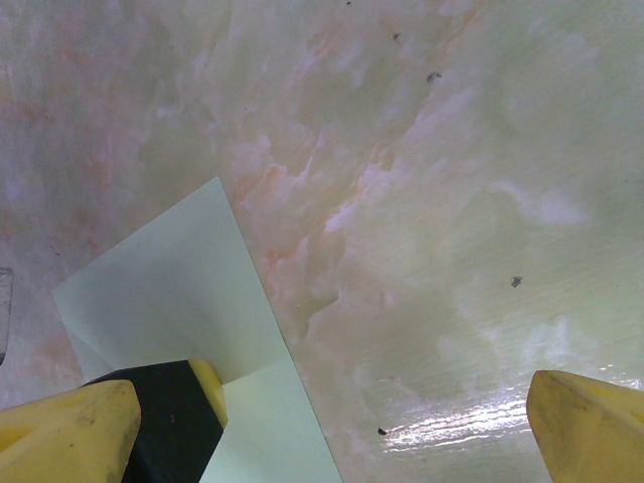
### Range to pixel (98,276), in mm? Digits only.
251

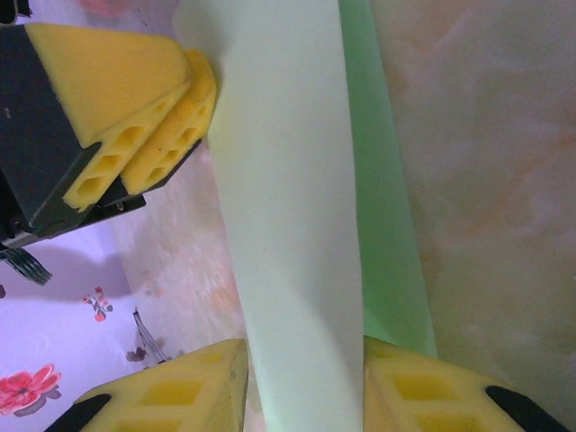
### Range to pixel (535,28), in mm? Digits only.
50

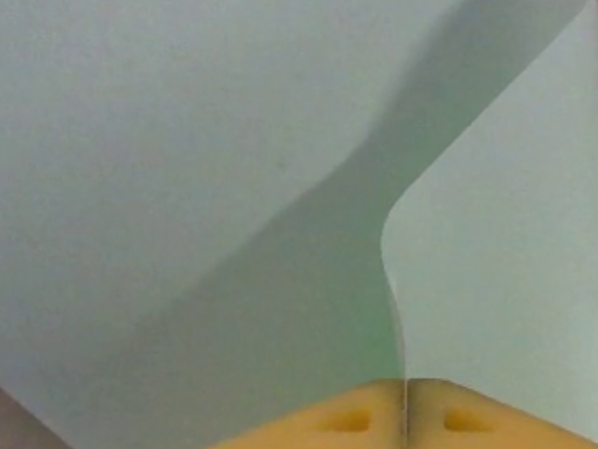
### Range to pixel (216,202), in mm? Digits only.
110

